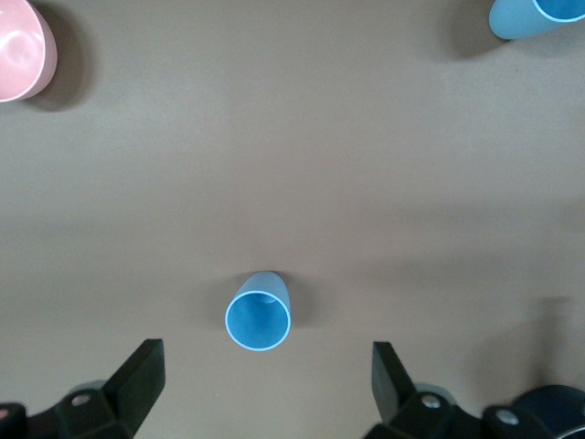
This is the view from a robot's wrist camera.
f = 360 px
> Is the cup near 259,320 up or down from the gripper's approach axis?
Down
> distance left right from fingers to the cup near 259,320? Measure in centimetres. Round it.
Left by 4 cm
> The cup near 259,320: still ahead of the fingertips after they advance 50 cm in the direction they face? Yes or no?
No
